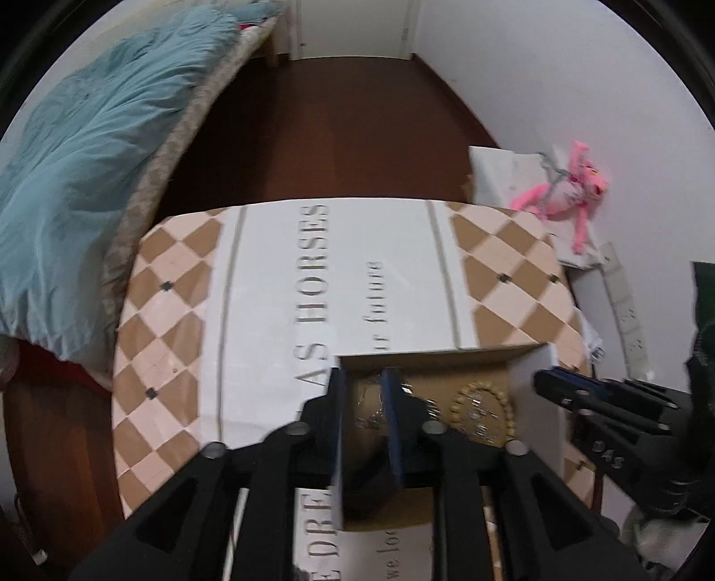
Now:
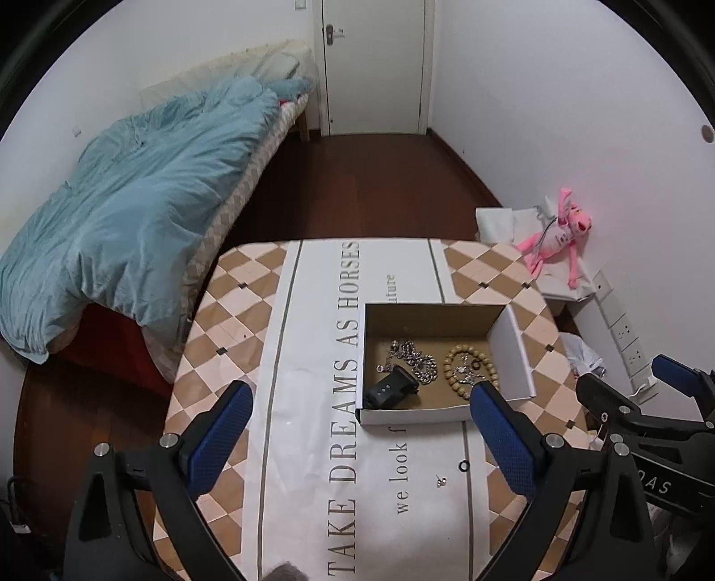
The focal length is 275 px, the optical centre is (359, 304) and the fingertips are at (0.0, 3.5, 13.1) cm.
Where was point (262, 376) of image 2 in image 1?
[205, 432]
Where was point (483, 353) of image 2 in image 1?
[502, 389]
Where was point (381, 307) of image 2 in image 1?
[364, 357]
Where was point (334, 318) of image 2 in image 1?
[291, 341]
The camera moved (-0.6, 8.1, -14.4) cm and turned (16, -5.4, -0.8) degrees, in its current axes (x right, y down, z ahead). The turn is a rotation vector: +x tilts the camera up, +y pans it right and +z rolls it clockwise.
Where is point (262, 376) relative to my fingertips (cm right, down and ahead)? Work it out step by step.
Same point in image 1: (205, 432)
Lens distortion: too large to triangulate
Depth by eye ≈ 32.4 cm
Right of the camera ≈ -12.2 cm
Down from the camera ≈ 9.1 cm
Offset = (right, down, depth) - fingertips = (-12.2, 9.1, 32.4) - (0.0, 3.5, 13.1) = (-12.2, 5.6, 19.3) cm
Between the fingers? no
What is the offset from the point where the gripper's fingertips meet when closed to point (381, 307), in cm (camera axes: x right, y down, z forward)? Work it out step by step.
Same point in image 1: (364, 357)
Lens distortion: small
With the camera's turn undone = (364, 357) rotated by (-16, 5.4, 0.8) degrees = (391, 445)
Parallax in y = 445 - 307 = 138 px
Pixels from centre = 445 - 304 = 141 px
Depth = (focal length * move down - pixels from centre * move ahead) / parallax = (275 * 8.1 - 141 * (-14.4)) / 138 = (2227.5 - (-2030.4)) / 138 = 4257.9 / 138 = 30.9 cm
Right of the camera = (x - centre x) * depth / focal length = (381 - 359) * 30.9 / 275 = 2.5 cm
Down from the camera = (y - centre y) * depth / focal length = (307 - 304) * 30.9 / 275 = 0.3 cm
Offset = (right, down, depth) - fingertips = (2.5, 0.3, 30.9) - (0.0, 3.5, 13.1) = (2.5, -3.2, 17.8) cm
Between the fingers? no
